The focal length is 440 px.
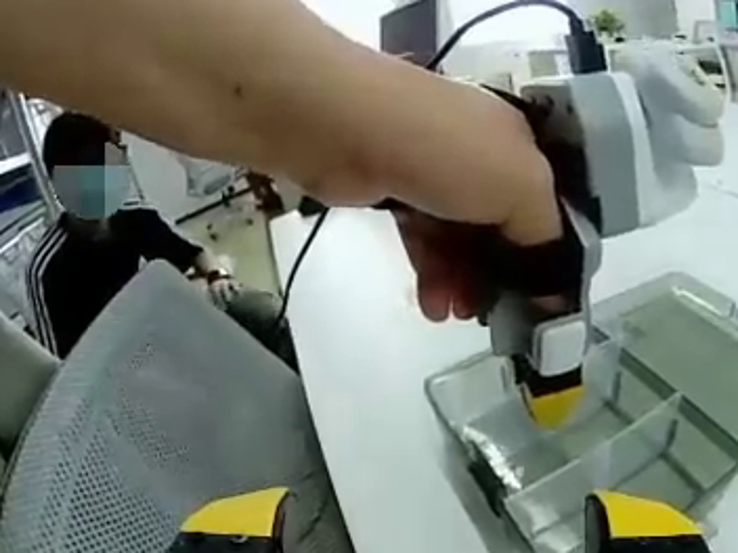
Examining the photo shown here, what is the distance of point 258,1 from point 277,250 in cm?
58.0

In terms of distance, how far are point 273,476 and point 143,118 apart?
0.812 ft

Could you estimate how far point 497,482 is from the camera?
0.191 meters

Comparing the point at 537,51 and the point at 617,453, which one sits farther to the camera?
the point at 537,51

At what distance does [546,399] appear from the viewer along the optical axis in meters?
0.201

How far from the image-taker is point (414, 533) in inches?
8.83

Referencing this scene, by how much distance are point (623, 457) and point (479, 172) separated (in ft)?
0.561

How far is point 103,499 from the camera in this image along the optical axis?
17.0cm

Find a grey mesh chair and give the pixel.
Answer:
(139, 440)

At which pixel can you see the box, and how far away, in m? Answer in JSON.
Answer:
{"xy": [674, 419], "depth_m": 0.192}

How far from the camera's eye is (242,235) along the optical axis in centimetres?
325.6

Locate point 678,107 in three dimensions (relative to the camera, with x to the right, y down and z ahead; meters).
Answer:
(0.114, -0.067, 0.129)

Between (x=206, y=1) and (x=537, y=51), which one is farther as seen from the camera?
(x=537, y=51)

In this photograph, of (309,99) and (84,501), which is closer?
(309,99)

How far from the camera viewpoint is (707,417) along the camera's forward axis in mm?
171

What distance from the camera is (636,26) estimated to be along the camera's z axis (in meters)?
3.873

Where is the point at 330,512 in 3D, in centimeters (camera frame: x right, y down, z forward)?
(-3.0, 15.8, 26.8)

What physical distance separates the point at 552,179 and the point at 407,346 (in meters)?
0.253

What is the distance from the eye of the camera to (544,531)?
19.6 cm
